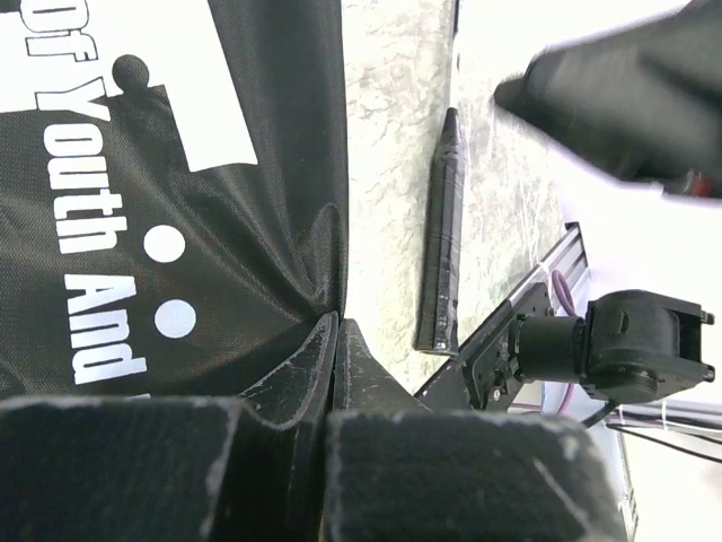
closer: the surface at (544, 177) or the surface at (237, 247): surface at (237, 247)
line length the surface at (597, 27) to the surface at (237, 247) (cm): 57.4
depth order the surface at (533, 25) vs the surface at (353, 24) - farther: surface at (533, 25)
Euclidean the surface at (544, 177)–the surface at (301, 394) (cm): 56.3
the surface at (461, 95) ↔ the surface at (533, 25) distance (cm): 25.7
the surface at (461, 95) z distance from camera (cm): 41.6
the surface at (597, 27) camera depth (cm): 53.6
